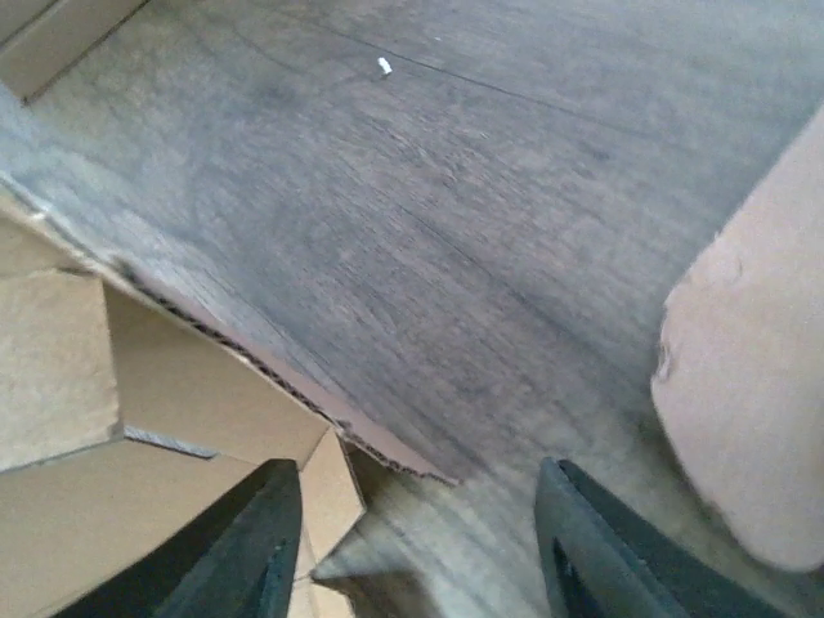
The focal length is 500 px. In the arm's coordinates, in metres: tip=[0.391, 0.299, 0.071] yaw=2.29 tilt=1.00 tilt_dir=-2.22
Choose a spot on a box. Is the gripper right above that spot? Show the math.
Box: at (210, 411)
Where the gripper would land: (474, 526)
Gap right in the picture ≈ -0.044 m
Gap up in the picture ≈ 0.016 m
Picture right, in the arm's axes = (cos(yaw), sin(yaw)) = (cos(2.29), sin(2.29)) = (-0.659, 0.752)
Picture up, in the arm's axes = (-sin(yaw), cos(yaw)) = (-0.752, -0.659)
Move = gap right × picture right + gap up × picture up = -0.044 × (-0.659, 0.752) + 0.016 × (-0.752, -0.659) = (0.017, -0.044) m
Goal = tip + move = (0.391, 0.299) + (0.017, -0.044) = (0.408, 0.255) m
Length of the move = √(0.017² + (-0.044)²) = 0.047 m
Lined up (within 0.02 m)? 0.047 ≥ 0.02, so no
